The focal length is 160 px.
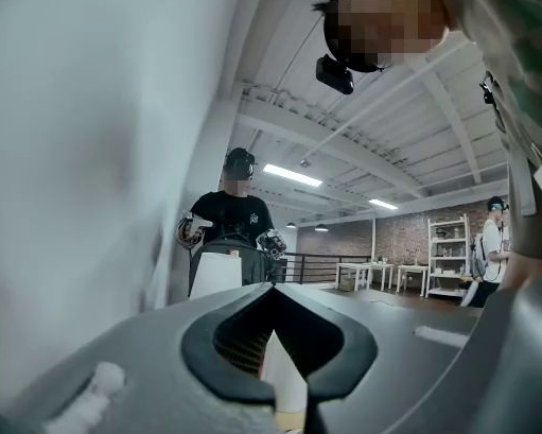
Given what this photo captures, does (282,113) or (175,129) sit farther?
(282,113)

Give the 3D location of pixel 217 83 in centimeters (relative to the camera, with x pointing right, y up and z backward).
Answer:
(-50.6, 127.6, -120.4)

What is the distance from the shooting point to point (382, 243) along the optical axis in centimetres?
465.0

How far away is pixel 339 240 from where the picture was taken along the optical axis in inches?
201.88

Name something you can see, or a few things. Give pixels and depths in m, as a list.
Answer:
- person (233, 220): 0.890 m

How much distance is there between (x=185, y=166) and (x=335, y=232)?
5208mm

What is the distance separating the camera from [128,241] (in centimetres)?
39.4

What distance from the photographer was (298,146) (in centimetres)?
294.2

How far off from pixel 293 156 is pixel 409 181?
116.17 inches

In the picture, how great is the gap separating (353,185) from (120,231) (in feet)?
16.00

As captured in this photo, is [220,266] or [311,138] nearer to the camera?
[220,266]

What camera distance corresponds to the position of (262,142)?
9.709 ft

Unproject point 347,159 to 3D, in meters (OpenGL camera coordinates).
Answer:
(1.302, 0.965, -2.479)

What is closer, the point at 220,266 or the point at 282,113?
the point at 220,266

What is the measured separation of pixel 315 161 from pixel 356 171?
105.4 centimetres

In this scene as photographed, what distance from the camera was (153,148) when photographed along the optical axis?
442mm

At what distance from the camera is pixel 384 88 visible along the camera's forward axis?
1367mm

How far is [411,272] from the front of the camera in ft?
12.23
